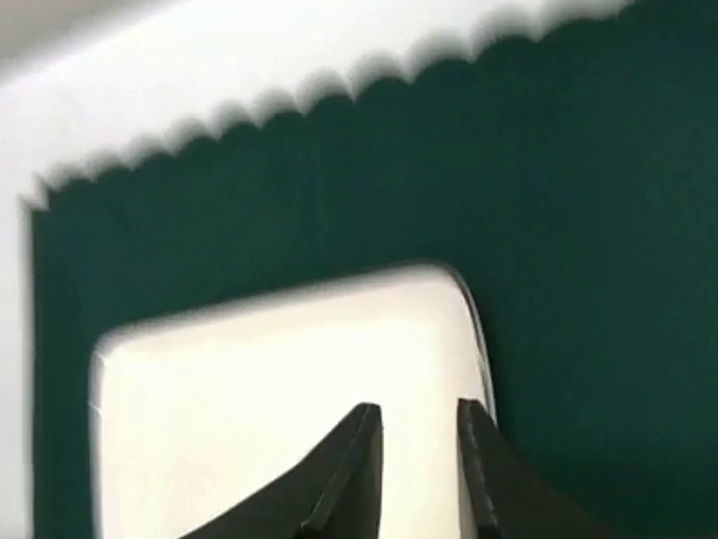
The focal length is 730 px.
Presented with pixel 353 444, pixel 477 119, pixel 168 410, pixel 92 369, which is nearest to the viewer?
pixel 353 444

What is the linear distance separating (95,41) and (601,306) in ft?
1.390

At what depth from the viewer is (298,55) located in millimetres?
443

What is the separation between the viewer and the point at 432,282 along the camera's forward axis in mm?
336

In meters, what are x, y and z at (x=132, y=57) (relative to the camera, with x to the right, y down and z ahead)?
(-0.154, -0.145, 0.528)

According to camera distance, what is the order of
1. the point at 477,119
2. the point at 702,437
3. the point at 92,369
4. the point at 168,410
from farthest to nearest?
the point at 92,369, the point at 168,410, the point at 477,119, the point at 702,437

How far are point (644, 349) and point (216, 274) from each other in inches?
10.02

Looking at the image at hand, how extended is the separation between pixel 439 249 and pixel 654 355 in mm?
118

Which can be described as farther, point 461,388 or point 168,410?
point 168,410

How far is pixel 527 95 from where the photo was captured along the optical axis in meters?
0.347

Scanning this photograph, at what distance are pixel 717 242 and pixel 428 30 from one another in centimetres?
19.4

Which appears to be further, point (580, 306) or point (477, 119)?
point (477, 119)

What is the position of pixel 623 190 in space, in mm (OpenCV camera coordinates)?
(117, -35, 310)

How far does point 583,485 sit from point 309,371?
0.497 ft

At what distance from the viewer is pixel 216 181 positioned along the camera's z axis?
17.98 inches

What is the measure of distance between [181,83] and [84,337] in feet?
0.588

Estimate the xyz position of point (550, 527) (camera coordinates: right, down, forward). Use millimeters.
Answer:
(22, 29, 78)

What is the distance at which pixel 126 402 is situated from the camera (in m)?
0.439

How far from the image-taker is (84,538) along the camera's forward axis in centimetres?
47.0

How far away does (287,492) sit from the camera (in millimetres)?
96

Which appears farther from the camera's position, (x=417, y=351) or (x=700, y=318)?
(x=417, y=351)

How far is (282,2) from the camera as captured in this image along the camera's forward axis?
0.458 meters

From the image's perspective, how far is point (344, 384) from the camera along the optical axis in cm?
36.4
